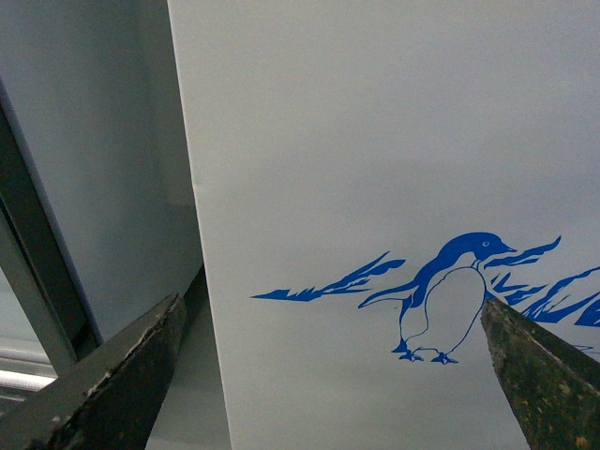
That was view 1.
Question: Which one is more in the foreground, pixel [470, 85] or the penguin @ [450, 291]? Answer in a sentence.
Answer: In the depth comparison of pixel [470, 85] and the penguin @ [450, 291], the closer one is pixel [470, 85].

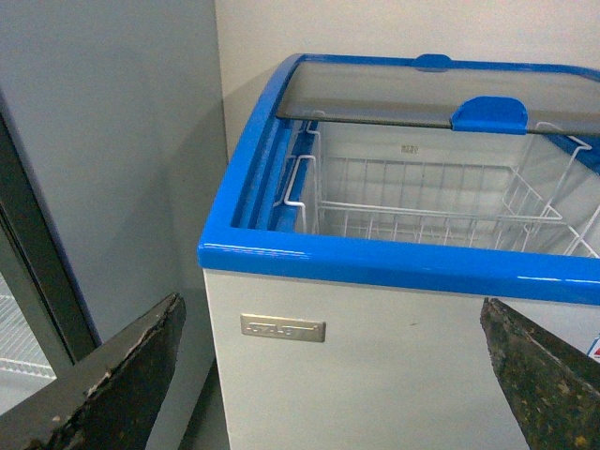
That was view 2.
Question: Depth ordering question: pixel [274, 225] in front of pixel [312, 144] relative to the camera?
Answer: Yes.

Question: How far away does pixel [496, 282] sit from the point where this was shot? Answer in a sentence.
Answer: Pixel [496, 282] is at a depth of 26.0 centimeters.

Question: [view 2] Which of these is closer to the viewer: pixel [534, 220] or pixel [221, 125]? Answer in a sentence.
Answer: Between pixel [221, 125] and pixel [534, 220], the nearer to the camera turns out to be pixel [534, 220].

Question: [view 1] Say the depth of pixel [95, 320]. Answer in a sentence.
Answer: The photo places pixel [95, 320] at a depth of 44.9 centimeters.

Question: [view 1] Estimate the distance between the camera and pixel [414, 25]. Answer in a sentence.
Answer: Relative to the camera, pixel [414, 25] sits at a depth of 18.1 centimeters.

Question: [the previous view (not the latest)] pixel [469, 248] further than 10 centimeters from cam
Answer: Yes.

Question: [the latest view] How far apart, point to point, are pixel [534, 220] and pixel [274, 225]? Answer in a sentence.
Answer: Measured in 3D, the distance from pixel [534, 220] to pixel [274, 225] is 44.9 centimeters.

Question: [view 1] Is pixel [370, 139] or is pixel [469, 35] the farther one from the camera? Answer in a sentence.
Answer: Of pixel [370, 139] and pixel [469, 35], the one sitting further away is pixel [370, 139].

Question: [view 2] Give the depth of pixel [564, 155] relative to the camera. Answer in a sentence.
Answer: Relative to the camera, pixel [564, 155] sits at a depth of 60.4 centimeters.

